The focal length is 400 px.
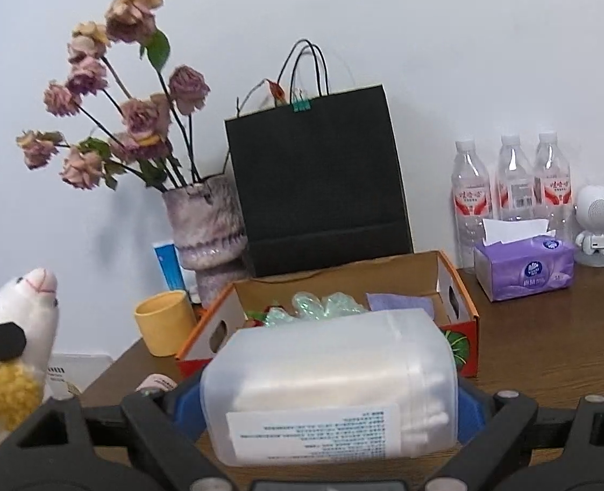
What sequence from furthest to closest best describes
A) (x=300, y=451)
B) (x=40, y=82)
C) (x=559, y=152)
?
1. (x=40, y=82)
2. (x=559, y=152)
3. (x=300, y=451)

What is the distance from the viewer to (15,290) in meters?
0.191

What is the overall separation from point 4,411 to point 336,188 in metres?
0.504

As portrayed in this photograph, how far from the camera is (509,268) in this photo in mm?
497

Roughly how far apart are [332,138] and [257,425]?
1.643 feet

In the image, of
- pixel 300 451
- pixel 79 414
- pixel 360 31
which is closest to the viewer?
pixel 79 414

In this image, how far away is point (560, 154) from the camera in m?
0.539

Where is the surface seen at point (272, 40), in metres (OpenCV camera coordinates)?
(-0.057, -0.366, 0.647)

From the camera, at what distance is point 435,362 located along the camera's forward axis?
106mm

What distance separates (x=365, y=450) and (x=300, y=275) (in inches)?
19.89

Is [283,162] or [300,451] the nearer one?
[300,451]

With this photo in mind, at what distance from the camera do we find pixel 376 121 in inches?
21.01

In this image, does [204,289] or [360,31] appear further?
[204,289]

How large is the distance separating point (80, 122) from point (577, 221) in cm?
104.1

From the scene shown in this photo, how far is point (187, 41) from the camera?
0.685m

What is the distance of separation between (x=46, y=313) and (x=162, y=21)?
707mm

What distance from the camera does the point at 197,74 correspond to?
0.539 m

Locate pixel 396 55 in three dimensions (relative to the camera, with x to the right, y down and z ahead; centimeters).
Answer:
(15.2, -32.1, 60.3)

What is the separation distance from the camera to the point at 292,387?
0.353ft

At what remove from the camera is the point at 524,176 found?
1.851ft

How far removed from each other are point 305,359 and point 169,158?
56.1 centimetres

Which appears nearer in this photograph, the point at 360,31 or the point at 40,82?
the point at 360,31

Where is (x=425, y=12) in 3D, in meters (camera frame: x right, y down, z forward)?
(0.196, -0.394, 0.565)
